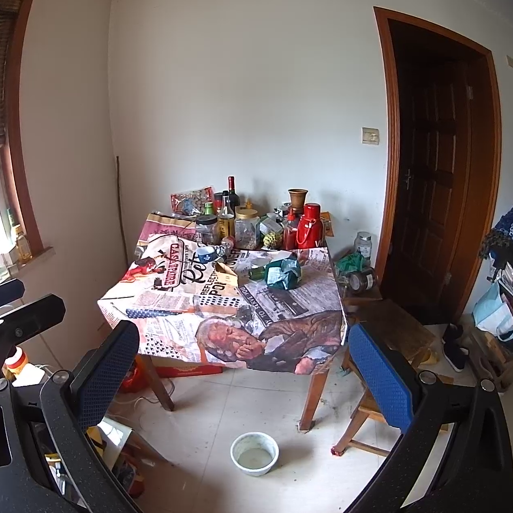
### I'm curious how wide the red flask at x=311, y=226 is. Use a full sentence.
To fit around the red flask at x=311, y=226, the fingers should spread 9.8 centimetres.

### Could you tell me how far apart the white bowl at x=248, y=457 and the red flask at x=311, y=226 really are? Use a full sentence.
Measured point to point, the white bowl at x=248, y=457 and the red flask at x=311, y=226 are 102.5 centimetres apart.

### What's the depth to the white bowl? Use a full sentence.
The z-distance from the camera to the white bowl is 82.6 centimetres.

